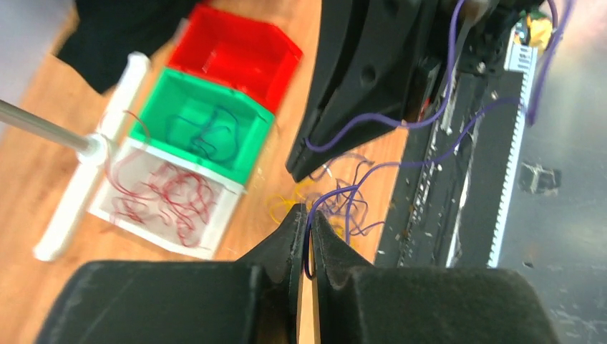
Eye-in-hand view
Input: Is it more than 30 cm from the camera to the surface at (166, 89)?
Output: Yes.
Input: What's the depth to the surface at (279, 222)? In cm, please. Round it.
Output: Estimated at 48 cm.
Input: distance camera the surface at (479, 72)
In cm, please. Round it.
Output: The camera is 50 cm from the surface at (479, 72).
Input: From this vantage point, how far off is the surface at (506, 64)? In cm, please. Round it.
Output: Maybe 50 cm.
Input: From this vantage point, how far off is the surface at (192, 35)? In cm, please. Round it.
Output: Its depth is about 49 cm.
